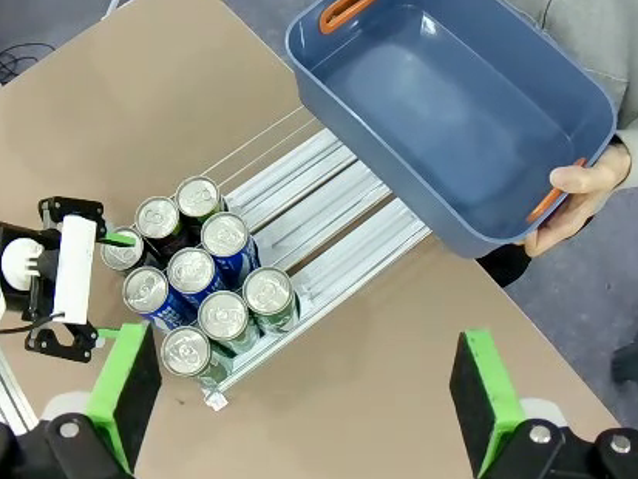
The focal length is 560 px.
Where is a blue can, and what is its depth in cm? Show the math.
Location: (226, 237)
Endpoints: (214, 259), (251, 236)
Size in the image = √((251 - 214)² + (259 - 236)²) = 44 px
Physical size ≈ 4.7 cm
Distance = focal length · physical size / size in the image = 560 · 4.7 / 44 = 59.8 cm
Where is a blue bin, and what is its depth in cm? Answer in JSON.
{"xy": [459, 102], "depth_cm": 57.4}
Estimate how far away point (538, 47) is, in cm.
50.0
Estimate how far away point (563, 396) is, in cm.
62.2
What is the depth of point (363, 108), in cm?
58.3
